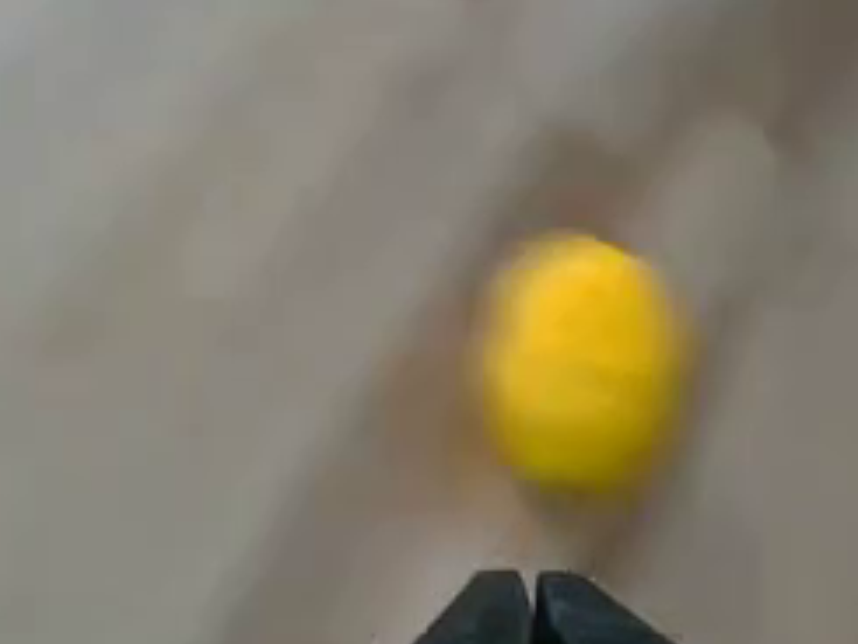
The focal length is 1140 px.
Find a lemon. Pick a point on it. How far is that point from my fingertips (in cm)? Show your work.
Where the fingertips would meet: pixel (539, 631), depth ≈ 11.0 cm
Lemon: pixel (579, 323), depth ≈ 27.3 cm
Forward = object depth - fingertip depth = 27.3 - 11.0 = 16.3 cm
Right of the fingertips ≈ 2.5 cm
Down from the fingertips ≈ -4.5 cm
Straight-line distance = √(forward² + right² + down²) = √(16.3² + 2.5² + (-4.5)²) = 17.1 cm
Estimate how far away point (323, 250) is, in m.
0.312
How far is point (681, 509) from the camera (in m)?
0.316
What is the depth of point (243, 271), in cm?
30.2
